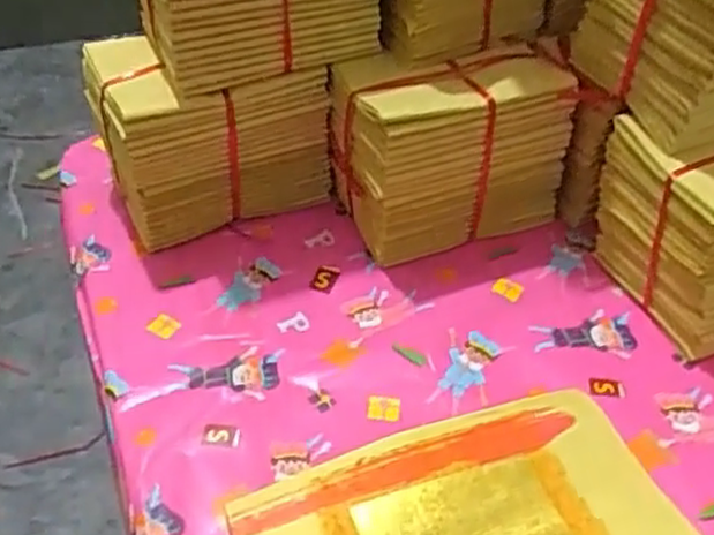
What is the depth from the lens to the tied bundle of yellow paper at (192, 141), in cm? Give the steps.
Opposite edges: (85, 96), (329, 96)
Real size parallel to the image plane ≈ 20.3 cm
Size in the image = 329 - 85 = 244 px
Focal length ≈ 830 px
Depth = focal length · real size / size in the image = 830 · 20.3 / 244 = 69.1 cm
